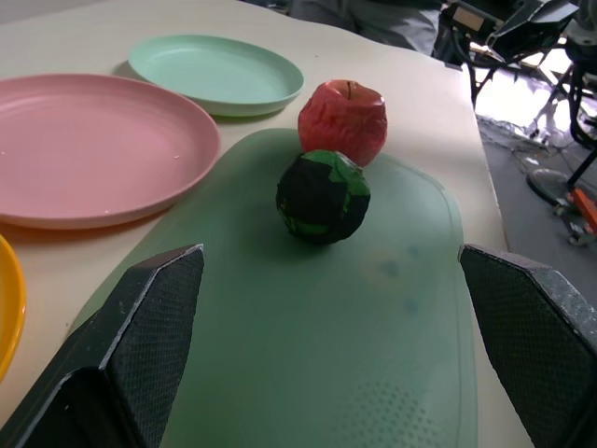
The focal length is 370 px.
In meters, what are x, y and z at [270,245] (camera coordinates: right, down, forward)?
(-0.018, 0.013, 0.245)

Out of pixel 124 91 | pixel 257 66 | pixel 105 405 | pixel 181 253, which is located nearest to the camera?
pixel 105 405

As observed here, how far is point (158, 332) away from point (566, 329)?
0.07 m

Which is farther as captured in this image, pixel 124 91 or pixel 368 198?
pixel 124 91

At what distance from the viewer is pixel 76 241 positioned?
21.7 centimetres

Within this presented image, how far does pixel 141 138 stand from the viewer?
0.993 feet

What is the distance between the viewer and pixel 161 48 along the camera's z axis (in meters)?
0.43

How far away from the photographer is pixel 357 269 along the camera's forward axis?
0.804ft

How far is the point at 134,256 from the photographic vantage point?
217 mm

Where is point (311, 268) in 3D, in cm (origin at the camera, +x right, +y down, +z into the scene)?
(0.8, 2.7, 23.7)

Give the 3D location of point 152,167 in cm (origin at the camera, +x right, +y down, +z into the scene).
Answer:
(-11.1, -4.4, 27.9)

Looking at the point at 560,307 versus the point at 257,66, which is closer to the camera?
the point at 560,307

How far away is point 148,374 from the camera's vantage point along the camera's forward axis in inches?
2.63

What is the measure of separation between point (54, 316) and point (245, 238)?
114 mm

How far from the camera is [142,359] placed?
0.07 meters

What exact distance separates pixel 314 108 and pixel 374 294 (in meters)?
0.15

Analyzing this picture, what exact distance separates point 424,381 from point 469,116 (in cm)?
44.1

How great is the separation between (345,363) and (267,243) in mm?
92

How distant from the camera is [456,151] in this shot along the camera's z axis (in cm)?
41.6

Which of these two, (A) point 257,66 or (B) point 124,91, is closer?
(B) point 124,91

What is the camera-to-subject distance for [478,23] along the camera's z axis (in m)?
0.22

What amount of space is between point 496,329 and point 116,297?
82 mm

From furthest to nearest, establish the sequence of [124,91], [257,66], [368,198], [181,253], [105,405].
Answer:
[257,66]
[124,91]
[368,198]
[181,253]
[105,405]
